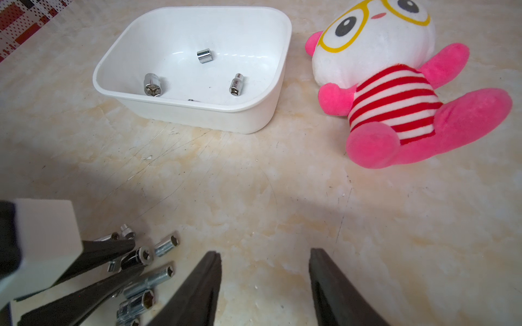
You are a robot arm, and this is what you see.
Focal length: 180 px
### Would the pink plush doll be on the right or left hand side of a person looking over the camera's shoulder?
right

### On a centred gripper, which side is a bumper pad against the pink plush doll least needed, right or left?
left

